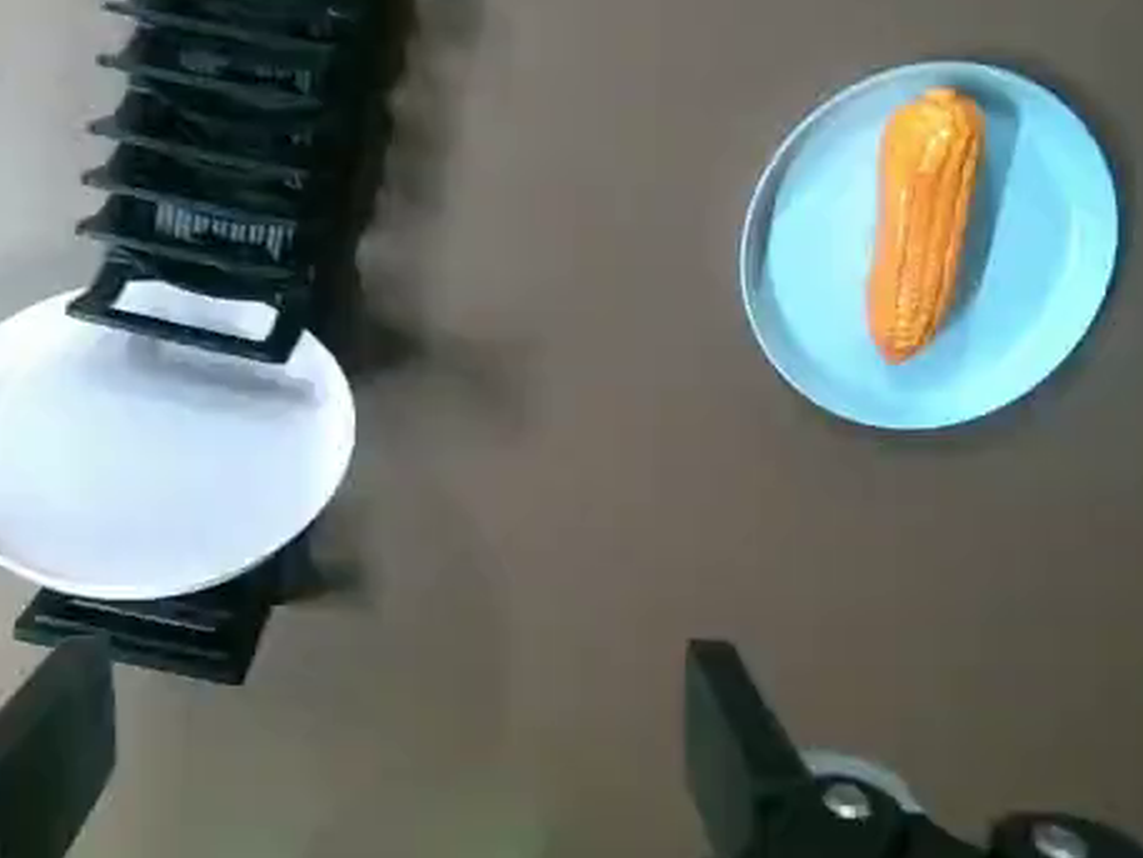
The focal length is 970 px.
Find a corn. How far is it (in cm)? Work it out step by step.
Pixel: (924, 218)
Edges: (891, 364), (942, 88)
Size in the image = sqrt((942 - 891)^2 + (364 - 88)^2) = 281 px
True size ≈ 13.5 cm
Depth = focal length * true size / size in the image = 970 * 13.5 / 281 = 46.6 cm
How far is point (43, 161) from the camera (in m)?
0.505
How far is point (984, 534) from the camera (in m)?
0.536
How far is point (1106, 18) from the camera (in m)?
0.469
